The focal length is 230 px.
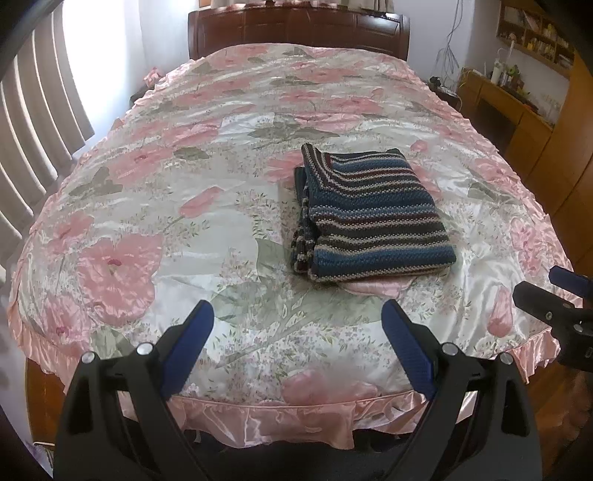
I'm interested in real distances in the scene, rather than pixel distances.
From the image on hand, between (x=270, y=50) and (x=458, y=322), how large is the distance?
5.414 feet

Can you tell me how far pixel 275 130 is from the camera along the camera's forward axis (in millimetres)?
612

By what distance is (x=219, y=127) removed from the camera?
613 mm

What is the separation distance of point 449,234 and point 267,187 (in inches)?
14.72

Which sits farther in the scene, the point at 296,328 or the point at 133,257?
the point at 133,257

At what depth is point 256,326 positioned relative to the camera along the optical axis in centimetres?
28.1

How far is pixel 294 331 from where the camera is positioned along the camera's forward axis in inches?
11.00

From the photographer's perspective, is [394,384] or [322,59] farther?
[322,59]

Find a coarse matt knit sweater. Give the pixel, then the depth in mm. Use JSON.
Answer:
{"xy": [370, 218], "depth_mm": 327}

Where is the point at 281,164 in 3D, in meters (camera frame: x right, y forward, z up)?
(-0.036, 0.504, 0.184)

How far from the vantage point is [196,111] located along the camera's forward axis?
695 mm

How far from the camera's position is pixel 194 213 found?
397 mm

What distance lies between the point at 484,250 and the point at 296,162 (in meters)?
0.462

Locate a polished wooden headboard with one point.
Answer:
(296, 29)

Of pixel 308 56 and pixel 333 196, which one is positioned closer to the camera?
pixel 333 196

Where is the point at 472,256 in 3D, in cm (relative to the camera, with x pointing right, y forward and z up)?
(33.2, 33.5, -2.6)

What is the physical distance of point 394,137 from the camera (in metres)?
0.578

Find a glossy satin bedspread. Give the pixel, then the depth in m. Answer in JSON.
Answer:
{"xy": [166, 207], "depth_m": 0.405}

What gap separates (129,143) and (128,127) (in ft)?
0.569

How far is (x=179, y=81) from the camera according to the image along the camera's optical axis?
90.2 centimetres
